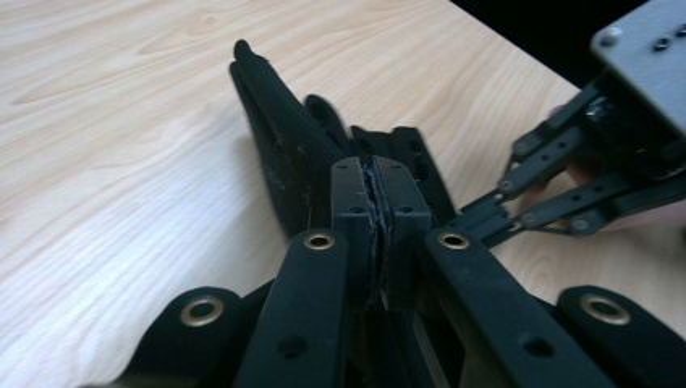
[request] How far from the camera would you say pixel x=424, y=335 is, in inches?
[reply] 2.9 inches
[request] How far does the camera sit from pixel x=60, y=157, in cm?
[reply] 18.4 centimeters
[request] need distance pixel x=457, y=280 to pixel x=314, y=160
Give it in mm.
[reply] 85 millimeters
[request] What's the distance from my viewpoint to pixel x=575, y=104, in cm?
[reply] 17.6 centimeters
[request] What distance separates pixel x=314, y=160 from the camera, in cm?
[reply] 13.7 centimeters
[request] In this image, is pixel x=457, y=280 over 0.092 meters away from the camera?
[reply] no
